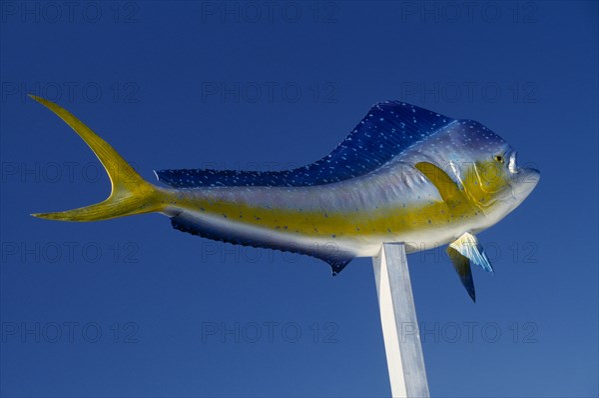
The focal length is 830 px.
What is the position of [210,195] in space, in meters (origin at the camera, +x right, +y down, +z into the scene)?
(-0.60, -0.02, 5.61)

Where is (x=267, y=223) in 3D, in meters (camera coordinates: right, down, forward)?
(-0.23, 0.17, 5.82)

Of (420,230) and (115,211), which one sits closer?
(115,211)

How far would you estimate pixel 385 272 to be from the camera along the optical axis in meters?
6.27

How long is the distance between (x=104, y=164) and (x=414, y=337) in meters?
2.54

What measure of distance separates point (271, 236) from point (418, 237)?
4.11 feet

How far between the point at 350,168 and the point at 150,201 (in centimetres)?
176

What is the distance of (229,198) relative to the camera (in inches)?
223

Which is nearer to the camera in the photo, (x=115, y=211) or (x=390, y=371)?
(x=115, y=211)

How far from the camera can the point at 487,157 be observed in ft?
21.5

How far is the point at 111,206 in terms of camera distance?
16.8 ft

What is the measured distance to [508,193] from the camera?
655 centimetres

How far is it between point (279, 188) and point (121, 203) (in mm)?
1253

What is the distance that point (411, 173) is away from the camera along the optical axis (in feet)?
21.2

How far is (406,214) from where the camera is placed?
6.38 meters

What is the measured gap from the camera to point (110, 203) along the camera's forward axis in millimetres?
5121

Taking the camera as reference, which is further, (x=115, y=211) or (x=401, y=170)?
(x=401, y=170)

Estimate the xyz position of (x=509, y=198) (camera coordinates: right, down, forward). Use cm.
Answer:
(166, 0, 656)

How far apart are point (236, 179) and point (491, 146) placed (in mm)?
2130

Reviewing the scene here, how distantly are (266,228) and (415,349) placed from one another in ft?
4.60

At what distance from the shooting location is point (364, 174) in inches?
253
